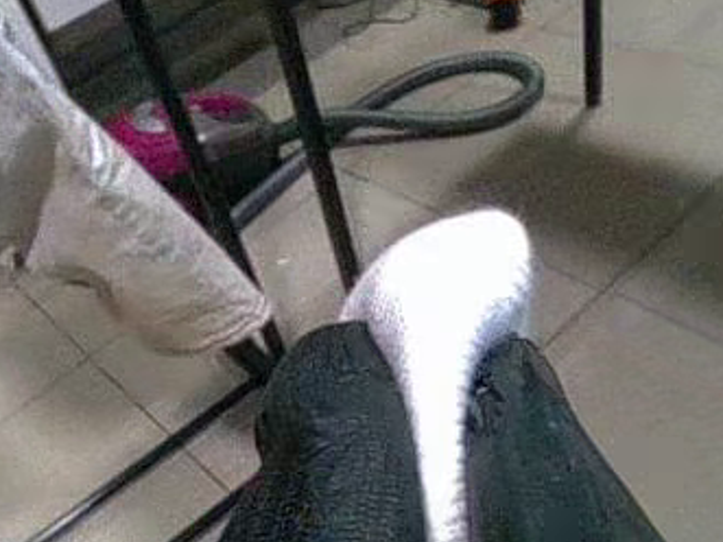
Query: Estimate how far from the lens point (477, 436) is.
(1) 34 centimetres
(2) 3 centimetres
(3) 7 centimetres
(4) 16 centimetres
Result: 3
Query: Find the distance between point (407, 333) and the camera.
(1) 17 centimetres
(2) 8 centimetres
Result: 2
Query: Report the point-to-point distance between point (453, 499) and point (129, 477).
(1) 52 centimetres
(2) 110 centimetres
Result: 2
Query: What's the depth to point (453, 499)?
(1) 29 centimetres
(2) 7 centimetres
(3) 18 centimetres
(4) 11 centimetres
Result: 2
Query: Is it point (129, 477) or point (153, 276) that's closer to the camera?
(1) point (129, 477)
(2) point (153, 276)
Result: 2
